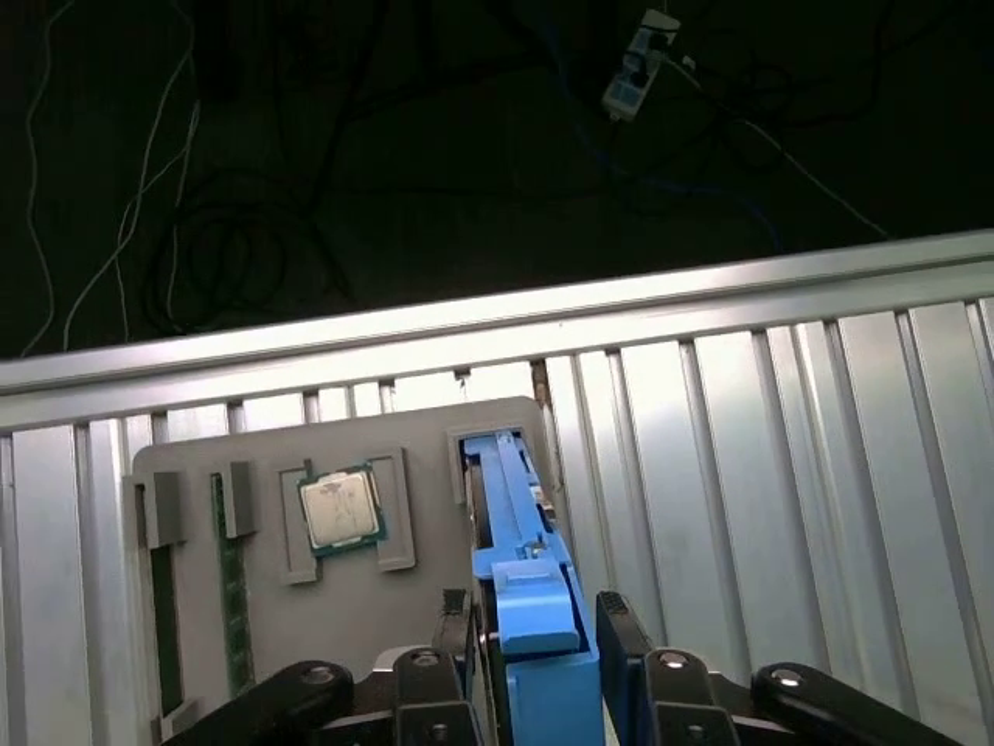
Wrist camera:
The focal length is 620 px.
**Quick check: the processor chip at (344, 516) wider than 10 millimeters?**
Yes

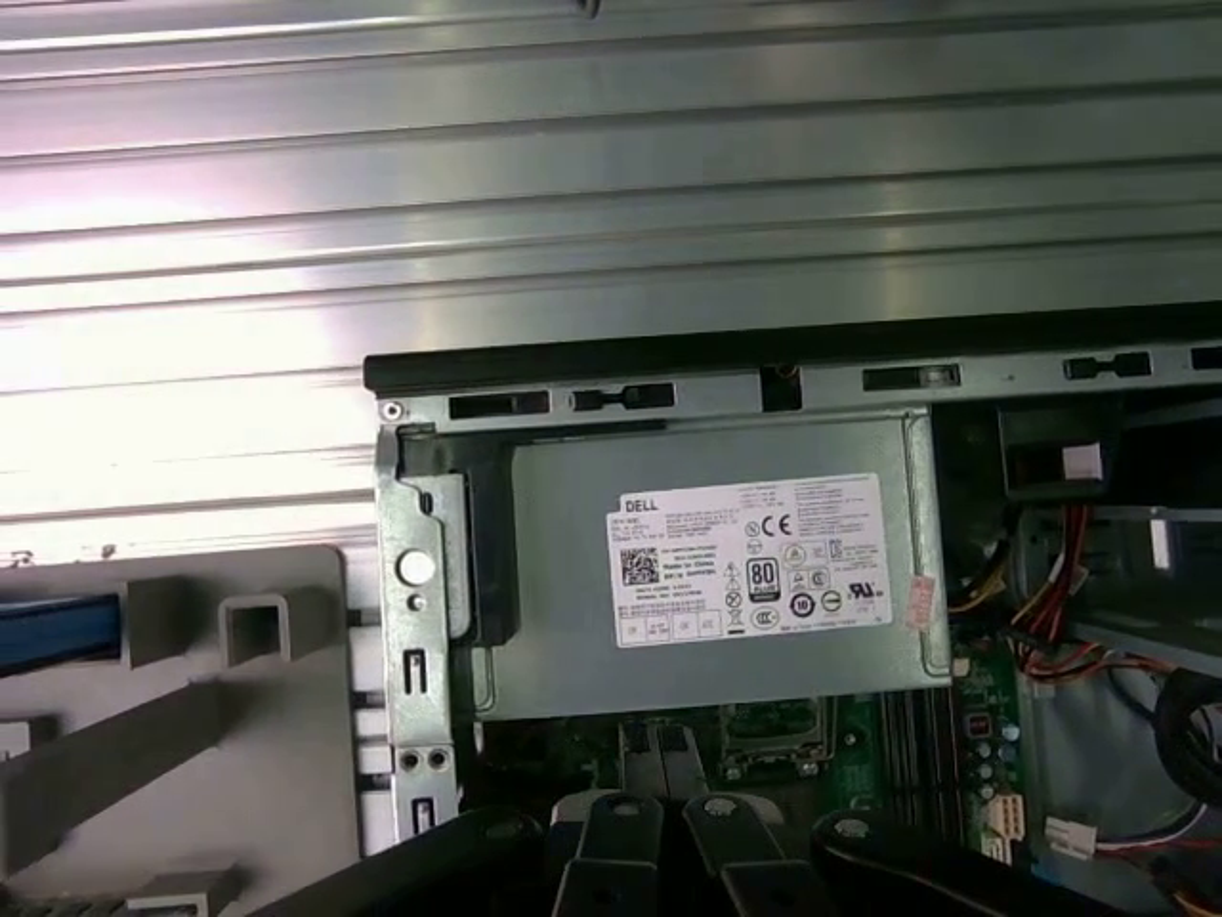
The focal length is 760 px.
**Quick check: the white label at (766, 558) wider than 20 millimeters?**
Yes

